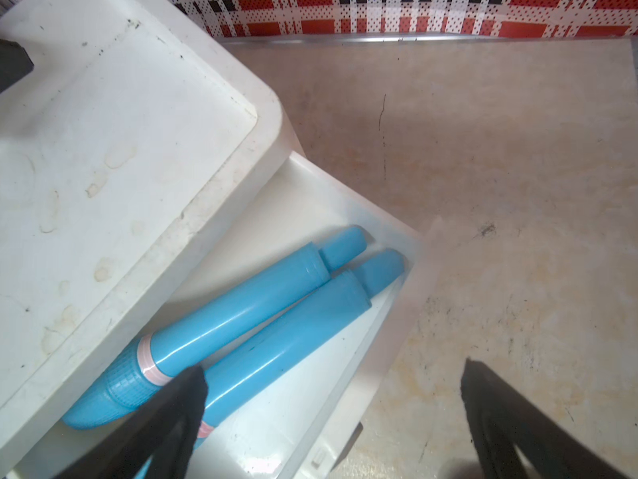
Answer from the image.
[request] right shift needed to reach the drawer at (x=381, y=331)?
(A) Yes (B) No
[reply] (A)
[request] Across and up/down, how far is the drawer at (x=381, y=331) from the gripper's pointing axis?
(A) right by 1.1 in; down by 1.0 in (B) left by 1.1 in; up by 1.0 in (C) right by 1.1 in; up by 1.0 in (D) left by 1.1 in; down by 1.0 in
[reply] (A)
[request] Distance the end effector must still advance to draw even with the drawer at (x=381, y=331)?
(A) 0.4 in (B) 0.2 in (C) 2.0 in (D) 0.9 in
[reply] (C)
